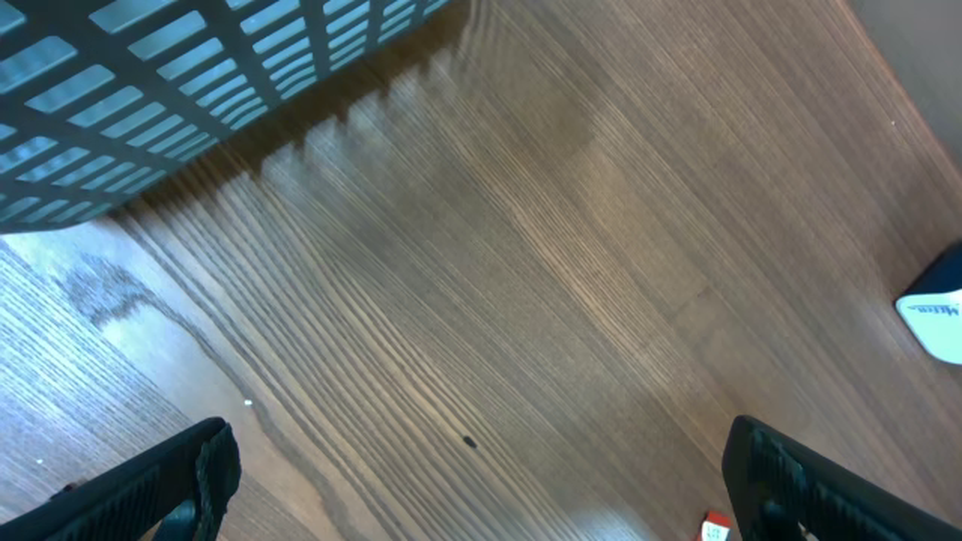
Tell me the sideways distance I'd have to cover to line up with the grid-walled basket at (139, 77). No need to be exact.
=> Maybe 13 cm left.
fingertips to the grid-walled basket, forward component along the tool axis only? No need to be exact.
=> About 12 cm along the axis.
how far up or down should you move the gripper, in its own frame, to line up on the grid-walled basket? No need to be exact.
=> It's 6 cm up.
